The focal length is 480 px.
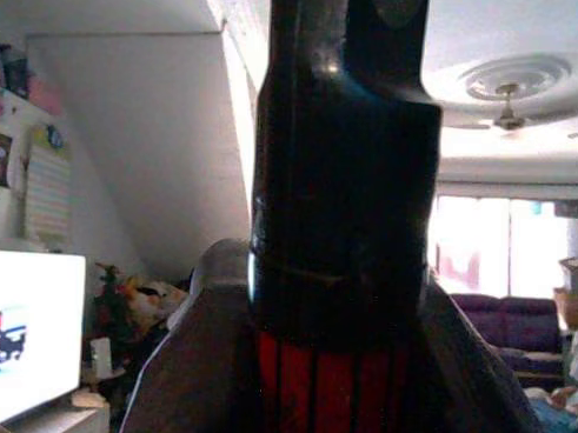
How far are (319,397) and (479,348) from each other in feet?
0.067

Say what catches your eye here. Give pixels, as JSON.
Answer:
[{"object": "fan", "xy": [511, 114]}]

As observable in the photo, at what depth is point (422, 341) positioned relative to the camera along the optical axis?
0.192 ft

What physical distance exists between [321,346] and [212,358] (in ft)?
0.044

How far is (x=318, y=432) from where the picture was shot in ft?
0.197

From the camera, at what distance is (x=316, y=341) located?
0.189ft

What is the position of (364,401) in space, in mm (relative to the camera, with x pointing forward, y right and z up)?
(59, 9, -23)

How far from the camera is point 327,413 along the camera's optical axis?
0.194ft

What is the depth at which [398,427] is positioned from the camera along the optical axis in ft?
0.196

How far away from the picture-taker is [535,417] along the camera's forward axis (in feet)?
0.182

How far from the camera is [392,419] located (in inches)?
2.34

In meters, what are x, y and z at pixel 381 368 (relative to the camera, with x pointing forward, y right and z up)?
(0.059, 0.011, -0.019)

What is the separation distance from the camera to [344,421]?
0.195 feet
